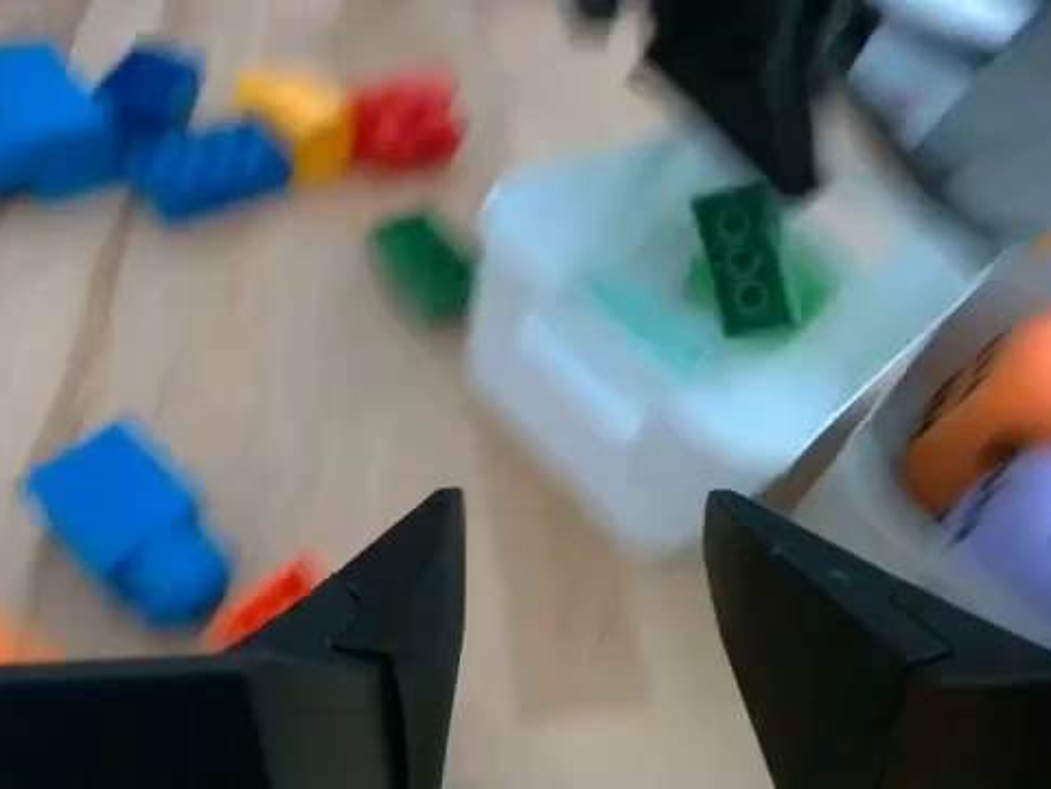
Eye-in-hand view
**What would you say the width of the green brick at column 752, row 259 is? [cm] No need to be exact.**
3

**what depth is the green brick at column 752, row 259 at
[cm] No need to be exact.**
30

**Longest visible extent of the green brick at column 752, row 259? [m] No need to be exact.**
0.06

